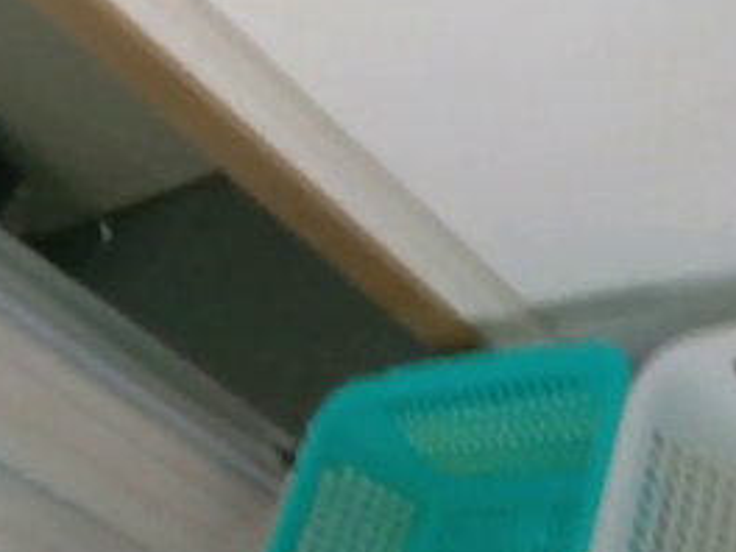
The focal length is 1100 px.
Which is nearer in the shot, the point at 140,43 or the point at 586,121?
the point at 586,121

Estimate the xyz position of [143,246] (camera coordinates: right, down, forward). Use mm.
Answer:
(-760, -98, 3760)

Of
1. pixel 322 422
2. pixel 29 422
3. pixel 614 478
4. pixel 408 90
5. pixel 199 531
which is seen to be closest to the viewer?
pixel 614 478

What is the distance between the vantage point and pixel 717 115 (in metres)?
0.595

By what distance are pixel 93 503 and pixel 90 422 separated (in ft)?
0.217

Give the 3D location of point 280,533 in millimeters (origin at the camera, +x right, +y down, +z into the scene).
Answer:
(-58, 172, 732)

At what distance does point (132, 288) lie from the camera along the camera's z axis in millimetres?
3610

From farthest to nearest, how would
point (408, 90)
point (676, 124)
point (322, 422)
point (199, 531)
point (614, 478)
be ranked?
point (199, 531) → point (322, 422) → point (408, 90) → point (676, 124) → point (614, 478)

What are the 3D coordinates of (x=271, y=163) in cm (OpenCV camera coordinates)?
(-6.7, -7.8, 77.2)

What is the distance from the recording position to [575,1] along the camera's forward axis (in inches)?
22.16

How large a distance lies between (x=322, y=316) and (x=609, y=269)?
6.408ft

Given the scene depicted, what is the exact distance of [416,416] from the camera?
29.78 inches

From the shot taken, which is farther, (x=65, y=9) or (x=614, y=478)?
(x=65, y=9)

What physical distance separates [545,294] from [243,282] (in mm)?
2327

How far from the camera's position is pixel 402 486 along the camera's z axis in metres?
0.792

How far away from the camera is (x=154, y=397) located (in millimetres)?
939

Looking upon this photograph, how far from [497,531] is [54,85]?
10.211 feet

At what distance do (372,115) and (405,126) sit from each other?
0.022 meters

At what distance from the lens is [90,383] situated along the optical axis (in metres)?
0.917

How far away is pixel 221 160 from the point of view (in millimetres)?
787

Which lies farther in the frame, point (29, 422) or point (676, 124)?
point (29, 422)

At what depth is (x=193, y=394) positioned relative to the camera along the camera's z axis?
96.1 centimetres

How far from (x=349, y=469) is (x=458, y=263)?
6.69 inches
